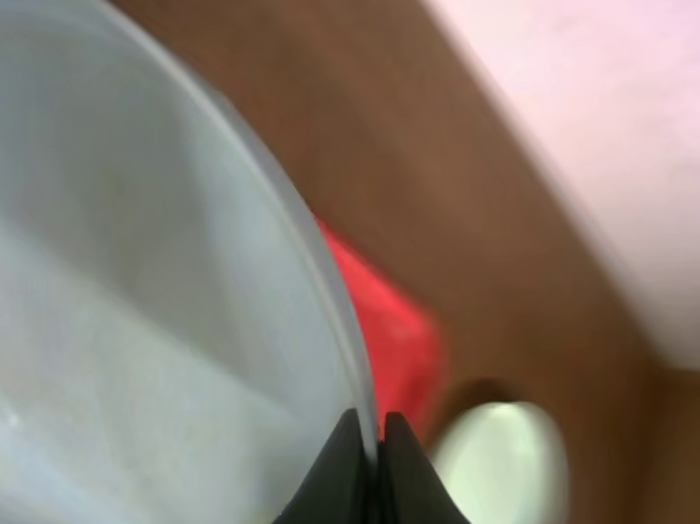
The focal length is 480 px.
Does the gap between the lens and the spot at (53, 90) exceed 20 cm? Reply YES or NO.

NO

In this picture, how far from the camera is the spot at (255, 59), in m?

0.334 m

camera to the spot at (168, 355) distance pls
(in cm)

13.0 cm

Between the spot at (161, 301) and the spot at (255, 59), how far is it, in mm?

257 mm

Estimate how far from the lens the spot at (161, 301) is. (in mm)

127 mm

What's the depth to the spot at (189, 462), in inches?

5.4 in

